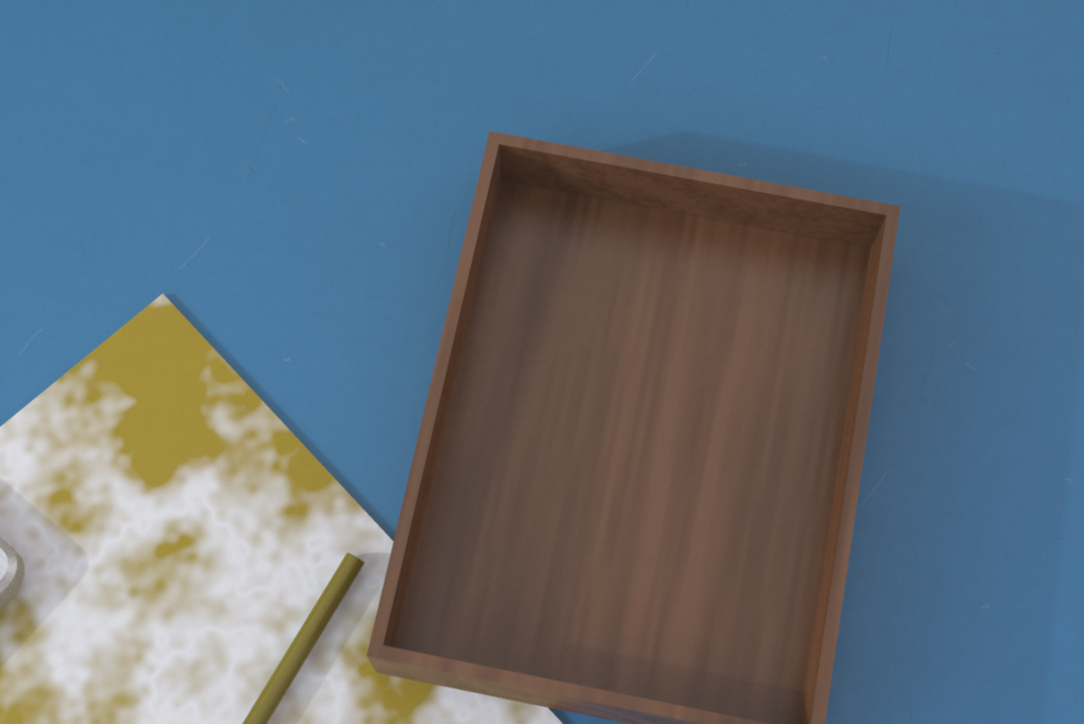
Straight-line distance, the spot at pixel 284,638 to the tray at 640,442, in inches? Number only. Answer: 4.7
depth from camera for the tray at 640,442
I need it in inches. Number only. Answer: 20.5
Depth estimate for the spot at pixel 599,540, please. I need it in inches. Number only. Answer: 20.1
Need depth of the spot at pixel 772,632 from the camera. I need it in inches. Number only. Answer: 19.7
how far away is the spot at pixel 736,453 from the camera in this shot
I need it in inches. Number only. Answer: 20.4
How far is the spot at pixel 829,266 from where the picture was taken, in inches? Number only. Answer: 21.2
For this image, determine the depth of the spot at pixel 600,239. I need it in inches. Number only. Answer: 21.3
